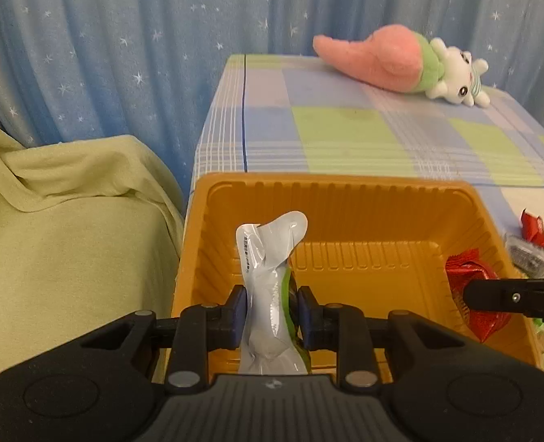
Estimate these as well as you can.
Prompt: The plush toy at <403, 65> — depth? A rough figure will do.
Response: 43 cm

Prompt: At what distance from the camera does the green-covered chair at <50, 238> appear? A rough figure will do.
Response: 68 cm

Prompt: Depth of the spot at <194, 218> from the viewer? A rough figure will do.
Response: 22 cm

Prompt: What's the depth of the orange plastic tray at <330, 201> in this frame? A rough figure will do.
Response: 26 cm

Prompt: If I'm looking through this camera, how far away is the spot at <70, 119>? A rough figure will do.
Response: 75 cm

